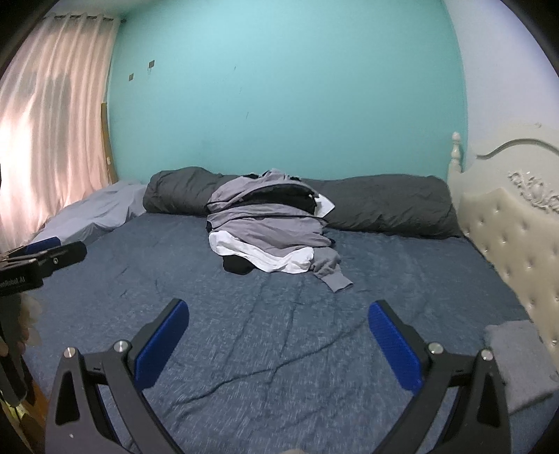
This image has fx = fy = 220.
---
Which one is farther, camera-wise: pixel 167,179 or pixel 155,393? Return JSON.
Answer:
{"answer": "pixel 167,179"}
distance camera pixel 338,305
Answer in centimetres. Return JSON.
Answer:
{"answer_cm": 56.7}
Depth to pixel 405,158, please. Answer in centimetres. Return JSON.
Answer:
{"answer_cm": 105.3}
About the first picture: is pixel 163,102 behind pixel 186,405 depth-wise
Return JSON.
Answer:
{"answer": true}
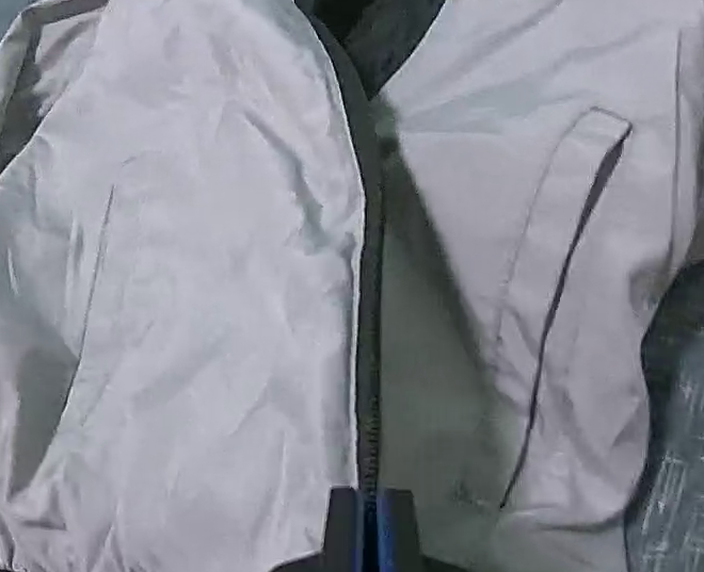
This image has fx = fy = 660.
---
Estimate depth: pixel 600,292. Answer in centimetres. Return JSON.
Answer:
{"answer_cm": 16.9}
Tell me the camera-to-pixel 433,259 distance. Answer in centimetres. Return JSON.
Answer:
{"answer_cm": 19.8}
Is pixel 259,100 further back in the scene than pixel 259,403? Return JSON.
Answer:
{"answer": true}
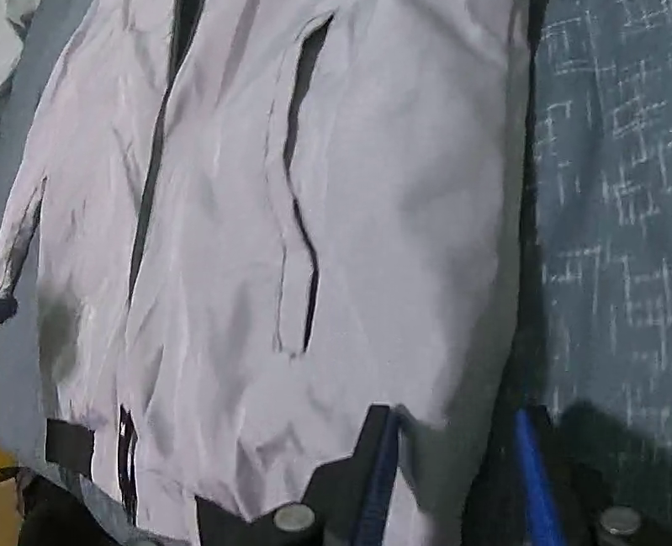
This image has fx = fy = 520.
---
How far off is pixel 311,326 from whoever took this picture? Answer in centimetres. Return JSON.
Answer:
{"answer_cm": 17.3}
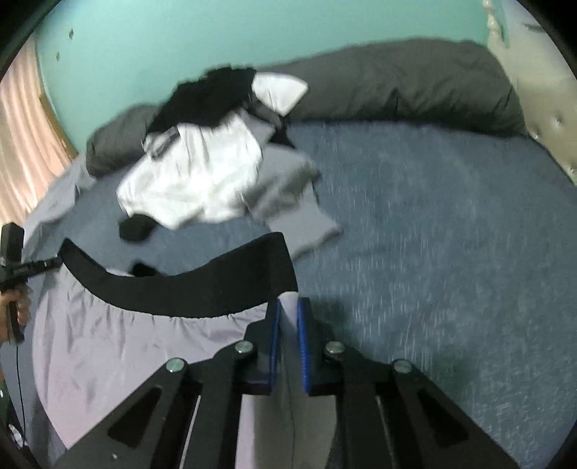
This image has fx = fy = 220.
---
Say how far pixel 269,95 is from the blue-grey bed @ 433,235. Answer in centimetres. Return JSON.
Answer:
{"answer_cm": 52.1}
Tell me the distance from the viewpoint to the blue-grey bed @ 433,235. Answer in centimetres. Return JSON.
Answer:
{"answer_cm": 24.6}
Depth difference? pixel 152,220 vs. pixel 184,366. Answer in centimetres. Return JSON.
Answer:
{"answer_cm": 30.8}
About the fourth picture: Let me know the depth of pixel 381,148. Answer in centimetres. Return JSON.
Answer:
{"answer_cm": 39.2}
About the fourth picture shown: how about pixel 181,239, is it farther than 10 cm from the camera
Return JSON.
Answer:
{"answer": true}
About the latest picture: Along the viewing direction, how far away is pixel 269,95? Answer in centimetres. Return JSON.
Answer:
{"answer_cm": 49.2}
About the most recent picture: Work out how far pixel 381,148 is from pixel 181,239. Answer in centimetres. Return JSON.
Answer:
{"answer_cm": 41.7}
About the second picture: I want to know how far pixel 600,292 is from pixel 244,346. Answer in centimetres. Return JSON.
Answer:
{"answer_cm": 9.8}
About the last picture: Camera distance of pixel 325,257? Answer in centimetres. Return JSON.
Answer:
{"answer_cm": 26.8}
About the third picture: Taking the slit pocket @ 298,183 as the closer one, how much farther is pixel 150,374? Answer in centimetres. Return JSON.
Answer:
{"answer_cm": 6.5}
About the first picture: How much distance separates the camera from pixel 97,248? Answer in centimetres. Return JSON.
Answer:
{"answer_cm": 79.7}
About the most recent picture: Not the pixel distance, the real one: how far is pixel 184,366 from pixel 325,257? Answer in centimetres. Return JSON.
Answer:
{"answer_cm": 22.1}
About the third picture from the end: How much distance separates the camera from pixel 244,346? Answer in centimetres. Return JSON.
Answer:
{"answer_cm": 17.7}
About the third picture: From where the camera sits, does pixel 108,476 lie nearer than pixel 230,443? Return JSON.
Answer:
{"answer": false}
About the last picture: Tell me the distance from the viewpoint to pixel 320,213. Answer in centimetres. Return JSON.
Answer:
{"answer_cm": 30.8}
